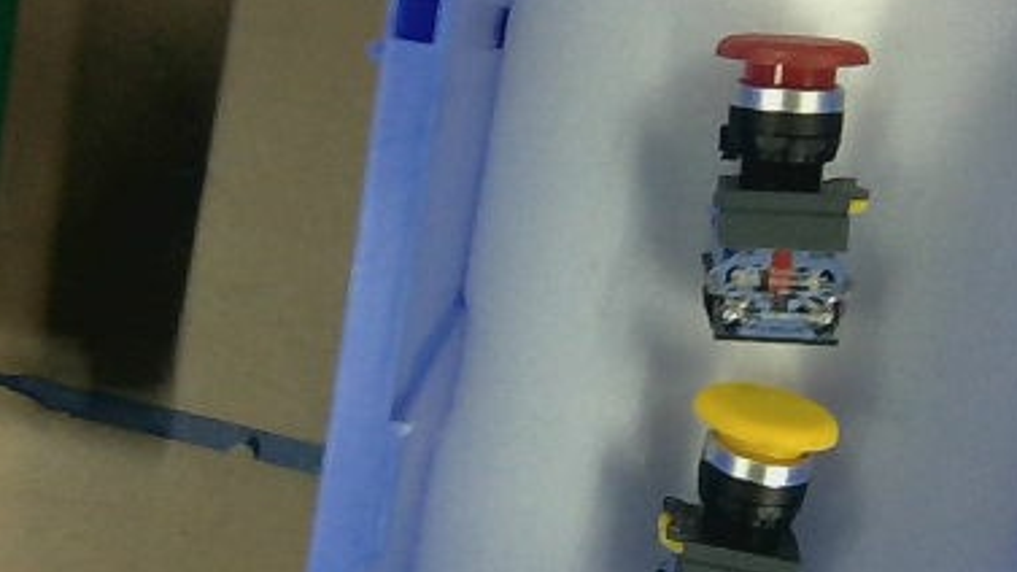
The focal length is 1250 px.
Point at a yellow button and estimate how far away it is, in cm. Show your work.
Position in the image: (770, 424)
Opposite edges: (693, 405), (837, 441)
Apparent size = √((837 - 693)² + (441 - 405)²) = 148 px
Actual size ≈ 3.9 cm
Distance = focal length · actual size / apparent size = 1250 · 3.9 / 148 = 32.9 cm
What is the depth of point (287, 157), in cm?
38.3
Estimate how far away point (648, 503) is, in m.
0.37
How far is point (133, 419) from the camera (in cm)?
39.7
